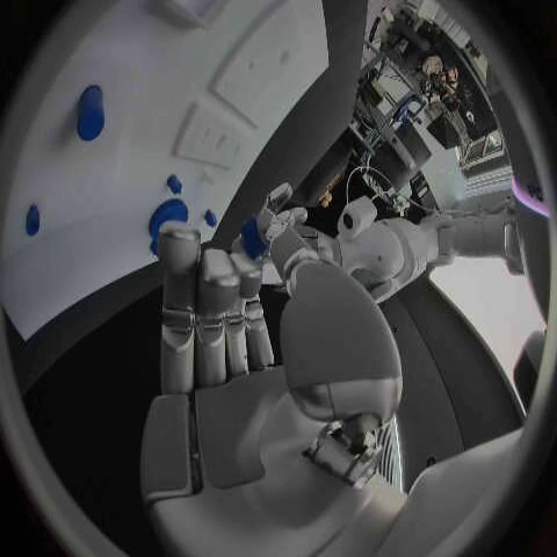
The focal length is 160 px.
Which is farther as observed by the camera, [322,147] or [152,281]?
[322,147]

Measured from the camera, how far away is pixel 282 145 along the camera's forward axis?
0.294 metres

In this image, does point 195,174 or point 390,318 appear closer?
point 195,174

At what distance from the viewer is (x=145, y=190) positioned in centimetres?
12.6

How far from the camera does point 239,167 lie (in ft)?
0.790

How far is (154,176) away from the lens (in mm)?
125

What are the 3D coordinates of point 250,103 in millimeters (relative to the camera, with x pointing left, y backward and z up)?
(30, -147, 174)

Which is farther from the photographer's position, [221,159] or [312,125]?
[312,125]

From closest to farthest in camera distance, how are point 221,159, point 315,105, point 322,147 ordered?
1. point 221,159
2. point 315,105
3. point 322,147

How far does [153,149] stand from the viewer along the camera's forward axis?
102 millimetres

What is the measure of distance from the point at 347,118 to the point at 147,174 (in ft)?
1.994

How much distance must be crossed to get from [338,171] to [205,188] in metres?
1.361

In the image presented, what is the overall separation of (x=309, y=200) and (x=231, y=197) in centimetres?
122.0

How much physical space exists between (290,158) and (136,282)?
0.419 m

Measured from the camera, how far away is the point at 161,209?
158 mm

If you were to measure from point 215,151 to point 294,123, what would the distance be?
189mm

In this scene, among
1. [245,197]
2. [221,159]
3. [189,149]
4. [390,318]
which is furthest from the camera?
[390,318]

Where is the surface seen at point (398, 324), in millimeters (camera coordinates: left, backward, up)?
(-1691, -1712, -500)

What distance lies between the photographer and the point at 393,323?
5.794 feet

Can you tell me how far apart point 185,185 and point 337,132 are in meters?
0.556

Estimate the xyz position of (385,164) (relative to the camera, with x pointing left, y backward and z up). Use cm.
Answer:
(-85.2, -89.9, 70.2)

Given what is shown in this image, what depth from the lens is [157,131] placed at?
9.2cm

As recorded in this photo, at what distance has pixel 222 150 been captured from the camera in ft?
0.571
